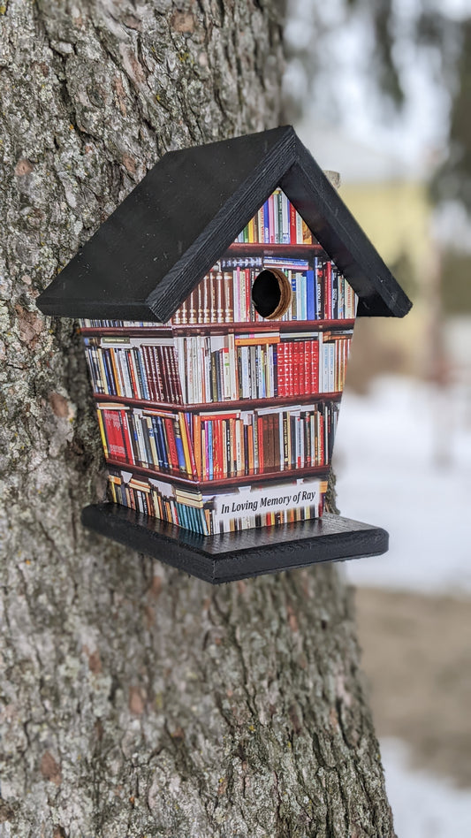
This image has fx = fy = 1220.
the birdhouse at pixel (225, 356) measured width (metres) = 0.194
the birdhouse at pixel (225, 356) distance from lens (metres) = 0.641
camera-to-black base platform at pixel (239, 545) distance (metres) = 0.638
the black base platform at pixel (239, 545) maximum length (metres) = 0.163
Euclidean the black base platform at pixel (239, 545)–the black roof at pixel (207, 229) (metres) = 0.164
